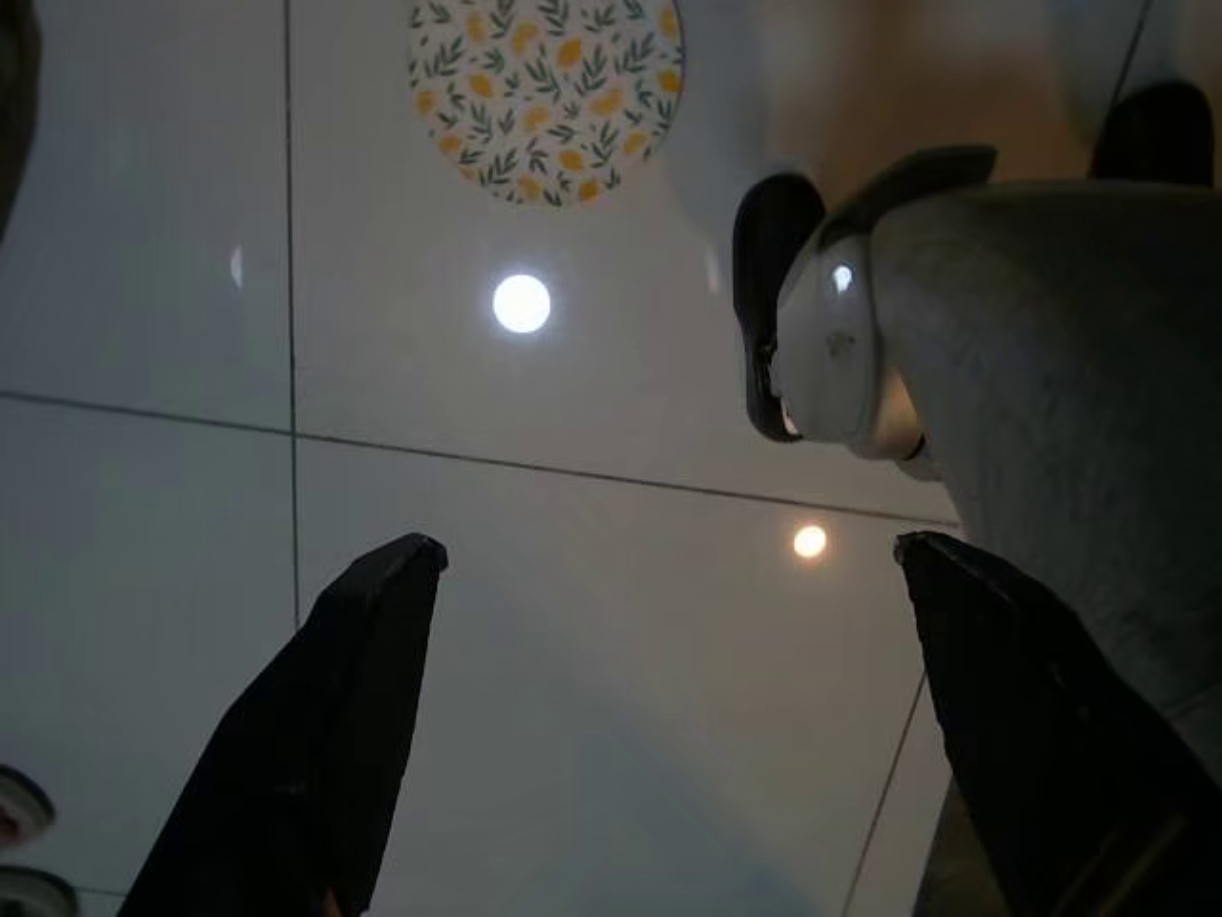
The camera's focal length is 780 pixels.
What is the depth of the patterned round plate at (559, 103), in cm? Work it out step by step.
Real size ≈ 19.1 cm
Endpoints: (415, 103), (676, 103)
Size in the image = 676 - 415 = 261 px
Distance from the camera = focal length · real size / size in the image = 780 · 19.1 / 261 = 57.1 cm
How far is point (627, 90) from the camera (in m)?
0.560
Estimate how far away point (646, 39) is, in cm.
54.8
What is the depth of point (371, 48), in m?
0.556
